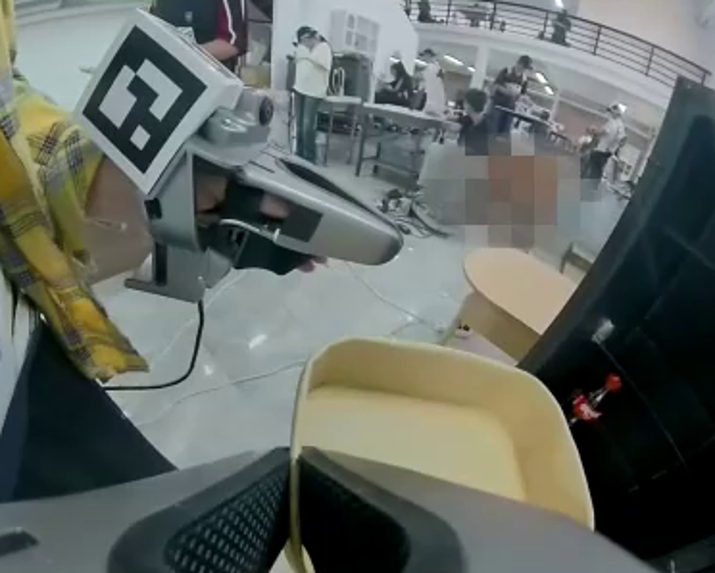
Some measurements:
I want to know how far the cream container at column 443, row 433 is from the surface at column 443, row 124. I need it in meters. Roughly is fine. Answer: 3.14 meters
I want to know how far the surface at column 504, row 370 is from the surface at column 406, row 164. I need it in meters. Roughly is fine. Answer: 3.11 meters
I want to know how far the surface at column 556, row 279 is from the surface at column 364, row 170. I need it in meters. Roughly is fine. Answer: 2.57 meters
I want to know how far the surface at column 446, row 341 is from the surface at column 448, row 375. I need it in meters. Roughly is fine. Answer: 1.03 meters
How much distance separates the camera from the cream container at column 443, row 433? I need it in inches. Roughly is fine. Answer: 6 inches
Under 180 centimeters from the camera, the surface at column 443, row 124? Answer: No
